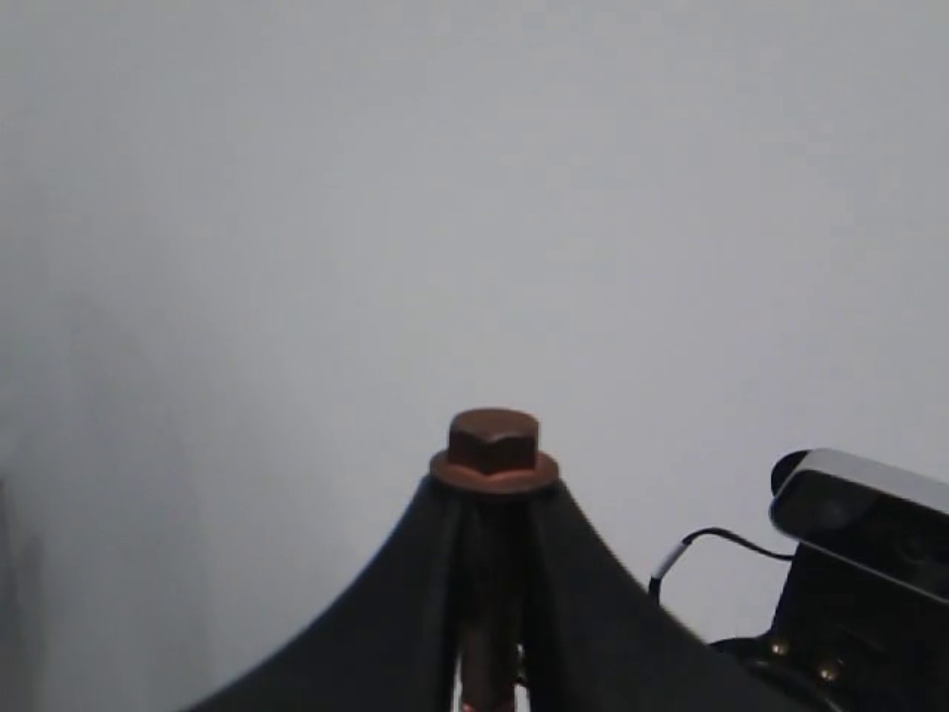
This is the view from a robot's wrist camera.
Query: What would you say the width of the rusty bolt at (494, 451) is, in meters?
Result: About 0.014 meters.
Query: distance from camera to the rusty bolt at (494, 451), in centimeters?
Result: The rusty bolt at (494, 451) sits about 10.9 centimeters away.
